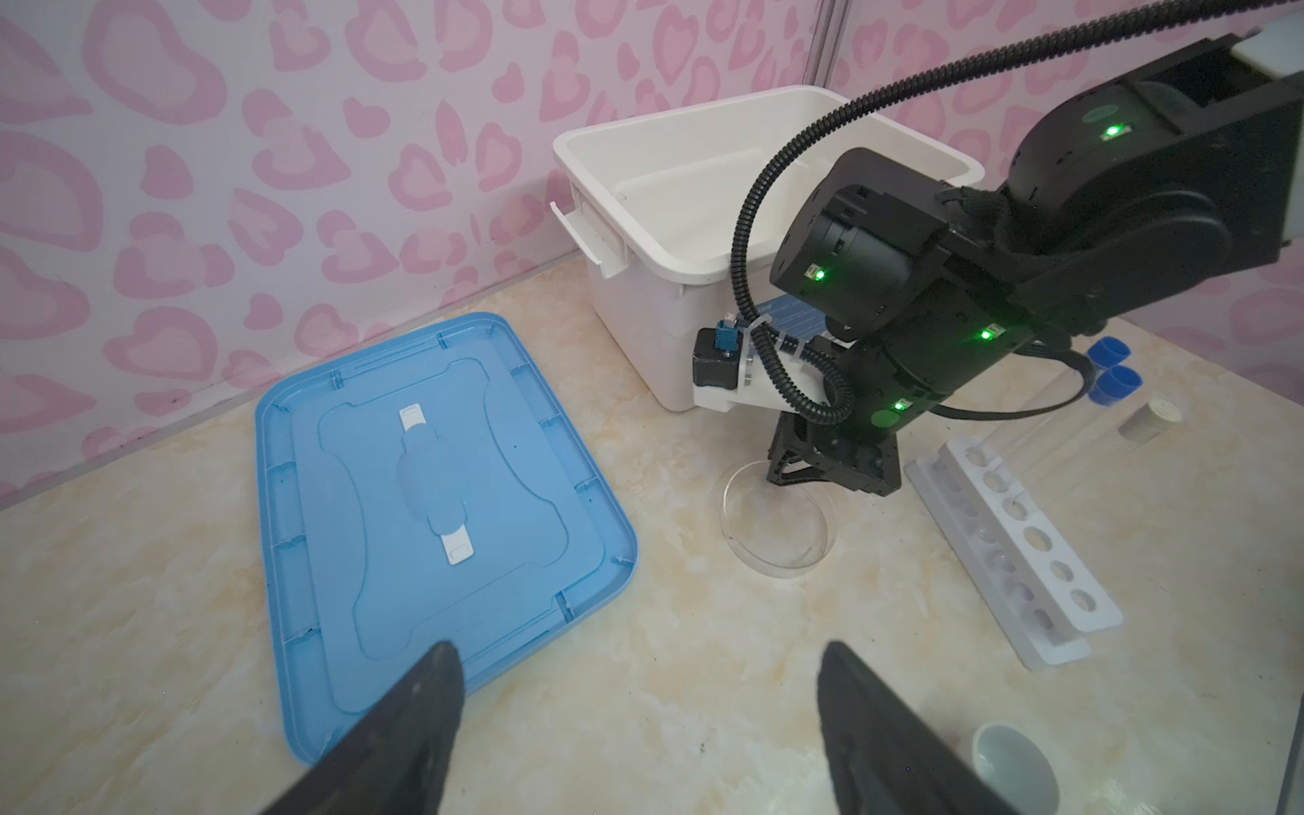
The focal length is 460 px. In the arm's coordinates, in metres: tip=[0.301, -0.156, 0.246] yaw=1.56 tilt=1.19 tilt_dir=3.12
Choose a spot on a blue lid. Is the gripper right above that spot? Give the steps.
Blue lid: at (445, 524)
Spot straight below the gripper: (624, 781)
Error right in the image ≈ -0.144 m
Error up in the image ≈ 0.153 m
Image right, in the arm's axes = (cos(yaw), sin(yaw)) = (cos(1.56), sin(1.56)) = (0.011, 1.000)
Image up, in the arm's axes = (-sin(yaw), cos(yaw)) = (-1.000, 0.011)
Move = error right · image right + error up · image up = -0.144 · (0.011, 1.000) + 0.153 · (-1.000, 0.011) = (-0.155, -0.142) m
New position = tip + move = (0.301, -0.156) + (-0.155, -0.142) = (0.146, -0.298) m
Distance to move = √((-0.155)² + (-0.142)²) = 0.210 m
Lined up (within 0.02 m)? 0.210 ≥ 0.02, so no
